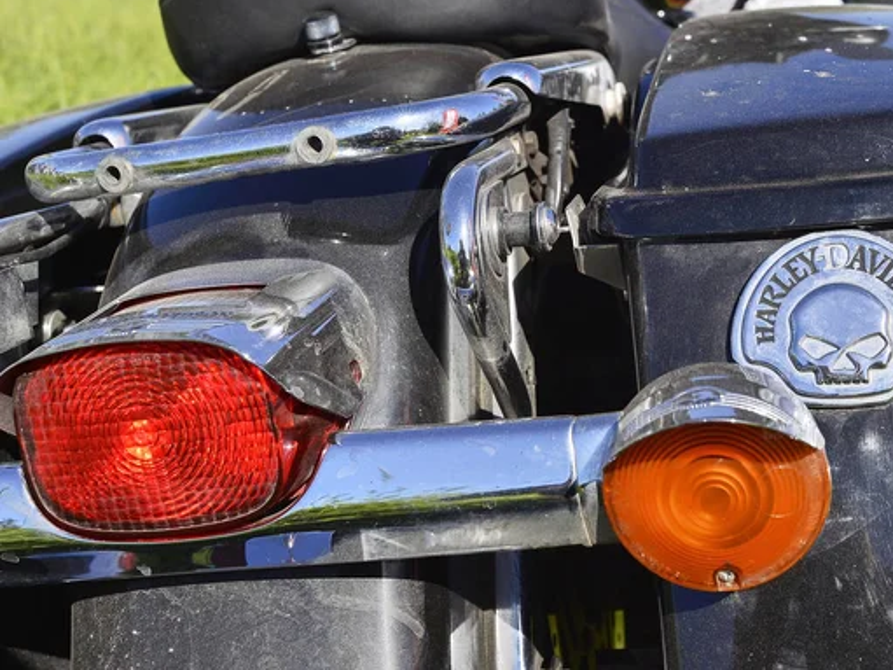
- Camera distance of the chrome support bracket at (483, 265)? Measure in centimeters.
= 83.4
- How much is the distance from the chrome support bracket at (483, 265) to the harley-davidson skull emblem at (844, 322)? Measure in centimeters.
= 15.3
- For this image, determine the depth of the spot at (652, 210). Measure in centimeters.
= 81.7
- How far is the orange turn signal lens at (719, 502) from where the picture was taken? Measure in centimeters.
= 75.1
